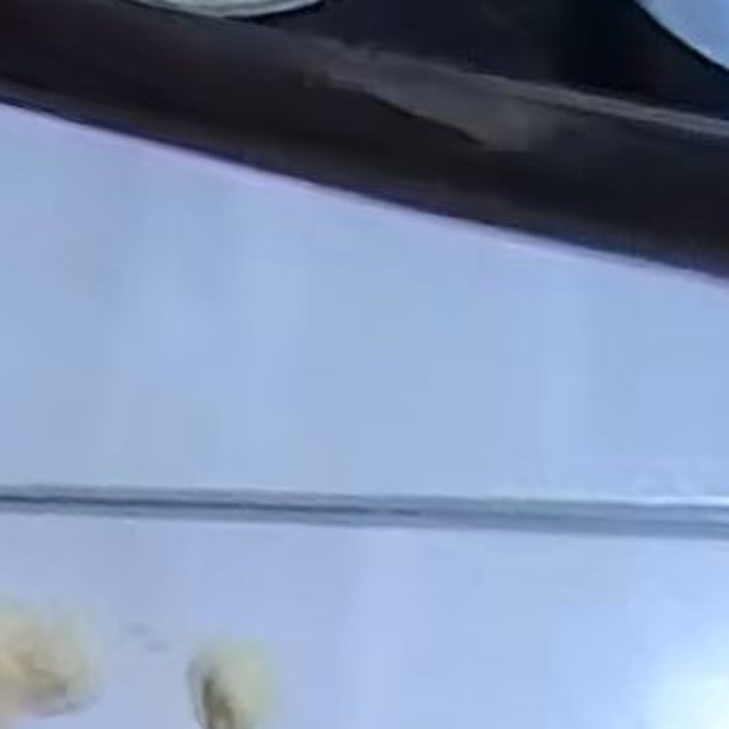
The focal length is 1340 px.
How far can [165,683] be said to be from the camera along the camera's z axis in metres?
0.43

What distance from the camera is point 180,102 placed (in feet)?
1.79

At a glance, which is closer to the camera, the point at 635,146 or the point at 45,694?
the point at 45,694

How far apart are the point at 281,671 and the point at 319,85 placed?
223mm

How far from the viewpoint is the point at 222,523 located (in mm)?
460

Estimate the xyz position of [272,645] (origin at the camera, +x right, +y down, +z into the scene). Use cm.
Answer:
(-3.0, 8.8, 43.9)

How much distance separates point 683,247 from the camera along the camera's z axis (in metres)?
0.54

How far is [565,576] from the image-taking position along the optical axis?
0.45m

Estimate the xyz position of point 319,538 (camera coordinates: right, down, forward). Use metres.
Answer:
(-0.016, 0.057, 0.457)

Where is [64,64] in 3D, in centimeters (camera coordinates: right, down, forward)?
(-12.7, -12.7, 54.9)

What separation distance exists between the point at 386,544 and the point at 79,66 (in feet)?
0.80

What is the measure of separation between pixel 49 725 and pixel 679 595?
20.4 centimetres

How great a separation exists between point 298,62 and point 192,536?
185mm

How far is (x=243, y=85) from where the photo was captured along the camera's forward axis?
1.754 feet

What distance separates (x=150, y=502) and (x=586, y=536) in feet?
0.48

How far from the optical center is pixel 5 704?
1.387 ft

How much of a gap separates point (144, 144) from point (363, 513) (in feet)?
0.61

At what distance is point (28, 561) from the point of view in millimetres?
447

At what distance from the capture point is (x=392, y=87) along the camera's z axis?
0.49 m
